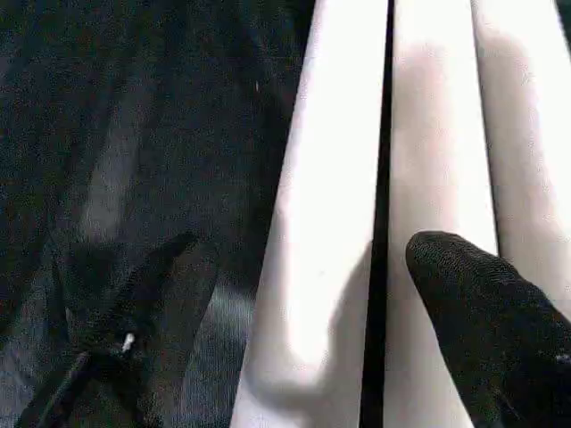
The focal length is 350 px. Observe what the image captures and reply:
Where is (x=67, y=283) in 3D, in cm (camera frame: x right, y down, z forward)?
(-9.9, 3.1, 15.9)

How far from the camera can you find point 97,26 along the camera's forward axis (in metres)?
0.20

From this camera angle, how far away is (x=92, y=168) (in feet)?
0.58

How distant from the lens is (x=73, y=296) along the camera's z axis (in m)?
0.16

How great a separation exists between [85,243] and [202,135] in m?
0.08

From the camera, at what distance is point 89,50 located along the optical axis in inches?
7.81

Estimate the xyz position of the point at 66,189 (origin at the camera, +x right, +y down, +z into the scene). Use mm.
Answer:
(-107, -13, 172)

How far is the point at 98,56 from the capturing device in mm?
197

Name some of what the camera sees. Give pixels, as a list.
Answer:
- outer leg (311, 222)

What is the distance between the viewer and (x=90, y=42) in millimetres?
200

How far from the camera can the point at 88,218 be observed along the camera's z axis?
168mm

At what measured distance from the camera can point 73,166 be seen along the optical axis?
0.18 metres
